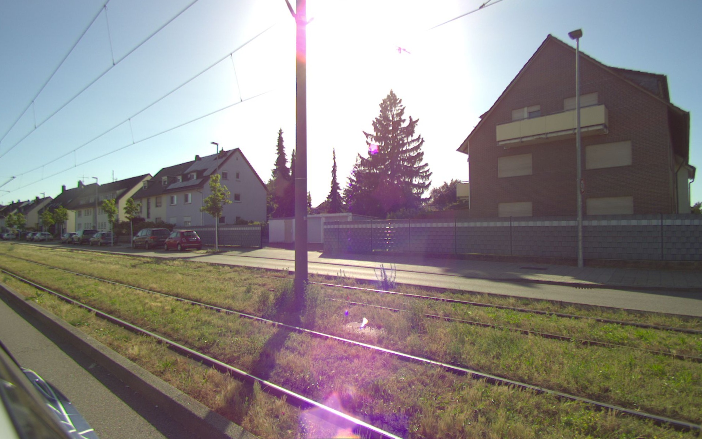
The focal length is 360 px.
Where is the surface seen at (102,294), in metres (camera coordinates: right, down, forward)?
(-5.68, 1.73, 8.52)

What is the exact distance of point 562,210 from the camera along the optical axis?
65.3 ft

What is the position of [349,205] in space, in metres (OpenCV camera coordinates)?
(0.59, -1.96, 55.81)

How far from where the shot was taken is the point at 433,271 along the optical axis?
1424 centimetres

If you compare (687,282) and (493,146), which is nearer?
(687,282)

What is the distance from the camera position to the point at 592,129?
710 inches

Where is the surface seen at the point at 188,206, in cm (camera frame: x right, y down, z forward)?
(-1980, -143, 4614)

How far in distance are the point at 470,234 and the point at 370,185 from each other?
25.9m

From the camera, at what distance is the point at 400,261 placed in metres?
17.8

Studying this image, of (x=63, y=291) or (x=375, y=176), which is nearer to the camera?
(x=63, y=291)

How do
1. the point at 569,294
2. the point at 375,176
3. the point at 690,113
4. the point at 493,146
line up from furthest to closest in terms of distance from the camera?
the point at 375,176
the point at 493,146
the point at 690,113
the point at 569,294

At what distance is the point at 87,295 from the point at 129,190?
213 ft

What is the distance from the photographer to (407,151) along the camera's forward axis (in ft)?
149

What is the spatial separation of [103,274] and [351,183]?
46.5 metres

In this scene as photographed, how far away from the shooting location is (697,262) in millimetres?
13167

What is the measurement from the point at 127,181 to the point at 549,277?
7759 centimetres

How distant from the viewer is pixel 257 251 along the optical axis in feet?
89.2

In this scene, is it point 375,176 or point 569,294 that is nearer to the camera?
point 569,294

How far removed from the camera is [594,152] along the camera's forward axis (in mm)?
18991

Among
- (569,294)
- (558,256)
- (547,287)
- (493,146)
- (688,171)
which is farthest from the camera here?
(688,171)

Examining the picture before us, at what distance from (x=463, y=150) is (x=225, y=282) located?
60.6 ft

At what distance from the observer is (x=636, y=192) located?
58.2 ft

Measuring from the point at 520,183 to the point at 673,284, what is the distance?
38.8 ft
